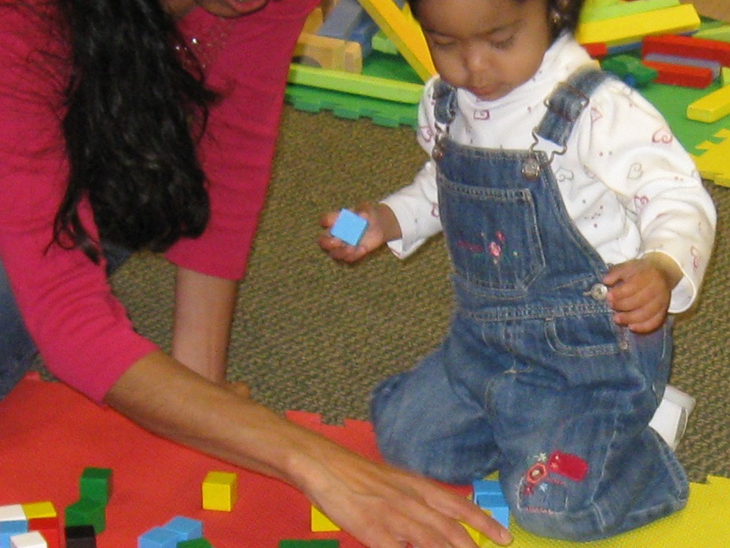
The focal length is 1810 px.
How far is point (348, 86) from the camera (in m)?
3.504
